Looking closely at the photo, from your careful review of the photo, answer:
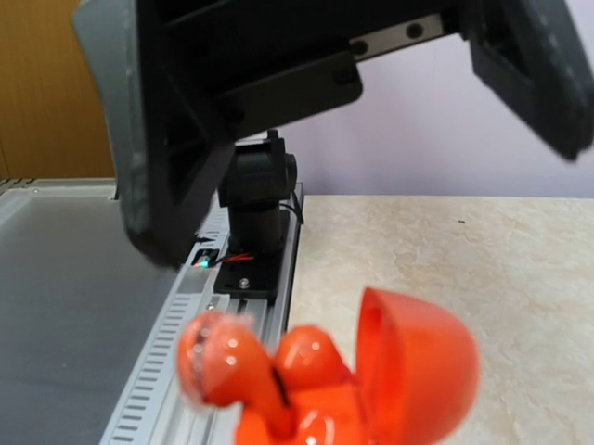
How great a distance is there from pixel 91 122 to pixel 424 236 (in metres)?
0.565

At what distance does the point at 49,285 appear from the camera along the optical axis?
52.8cm

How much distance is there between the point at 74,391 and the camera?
38.1 cm

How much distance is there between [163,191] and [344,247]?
502 mm

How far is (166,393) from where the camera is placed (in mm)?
379

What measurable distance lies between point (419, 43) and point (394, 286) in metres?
0.386

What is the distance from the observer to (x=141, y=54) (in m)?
0.108

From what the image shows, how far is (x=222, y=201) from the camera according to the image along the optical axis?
51.6 cm

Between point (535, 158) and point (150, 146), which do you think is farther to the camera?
point (535, 158)

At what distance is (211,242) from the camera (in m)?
0.612

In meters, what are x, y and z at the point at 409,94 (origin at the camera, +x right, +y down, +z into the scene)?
(0.179, -0.196, 0.696)

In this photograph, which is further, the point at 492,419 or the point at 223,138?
the point at 492,419

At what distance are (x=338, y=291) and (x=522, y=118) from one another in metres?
0.412

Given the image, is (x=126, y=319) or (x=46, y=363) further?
(x=126, y=319)

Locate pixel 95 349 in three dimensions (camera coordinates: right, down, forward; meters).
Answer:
(-0.191, 0.123, 0.429)

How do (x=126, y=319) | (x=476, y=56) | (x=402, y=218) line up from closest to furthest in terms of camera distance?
(x=476, y=56), (x=126, y=319), (x=402, y=218)

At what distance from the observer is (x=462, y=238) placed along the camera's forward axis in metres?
0.599

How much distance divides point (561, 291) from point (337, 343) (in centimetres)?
26.8

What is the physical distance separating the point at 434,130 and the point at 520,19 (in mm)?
660

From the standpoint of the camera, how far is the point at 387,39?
15.1cm

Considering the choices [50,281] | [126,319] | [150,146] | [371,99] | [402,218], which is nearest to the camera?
[150,146]

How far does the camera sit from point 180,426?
0.349 meters

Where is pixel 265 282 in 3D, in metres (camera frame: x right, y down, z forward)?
(-0.028, 0.064, 0.506)
